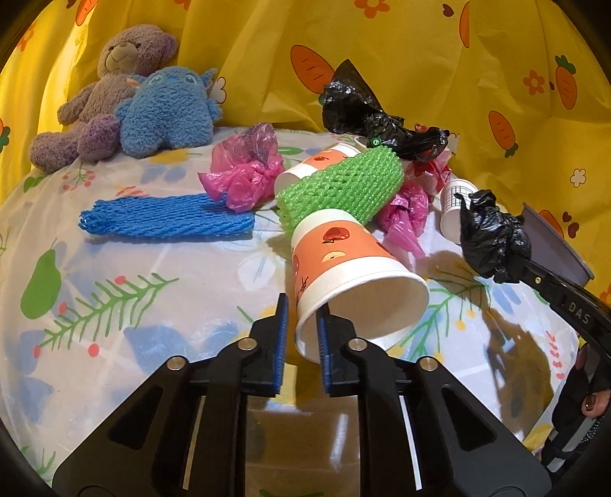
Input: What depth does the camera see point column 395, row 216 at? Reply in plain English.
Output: Measured from the camera, point column 395, row 216 is 0.216 m away.
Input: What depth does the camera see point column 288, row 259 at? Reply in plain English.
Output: Measured from the camera, point column 288, row 259 is 0.186 m away.
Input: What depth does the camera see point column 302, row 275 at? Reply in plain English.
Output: Measured from the camera, point column 302, row 275 is 0.114 m away.
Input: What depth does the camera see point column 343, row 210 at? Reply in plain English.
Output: Measured from the camera, point column 343, row 210 is 0.171 m away.
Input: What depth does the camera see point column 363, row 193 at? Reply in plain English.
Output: Measured from the camera, point column 363, row 193 is 0.177 m away.
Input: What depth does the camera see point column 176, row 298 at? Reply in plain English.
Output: Measured from the camera, point column 176, row 298 is 0.135 m away.
